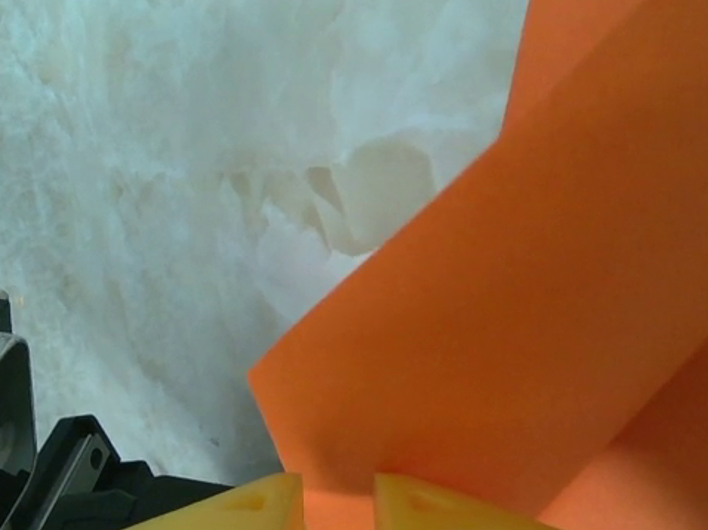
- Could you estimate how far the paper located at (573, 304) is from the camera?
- I'd say 8.0 cm.
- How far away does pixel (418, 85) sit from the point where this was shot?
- I'd say 11.4 cm.
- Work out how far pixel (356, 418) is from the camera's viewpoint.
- It's 9.4 cm away.
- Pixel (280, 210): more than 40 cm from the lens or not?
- No.
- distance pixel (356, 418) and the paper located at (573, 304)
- That's roughly 3.8 cm.
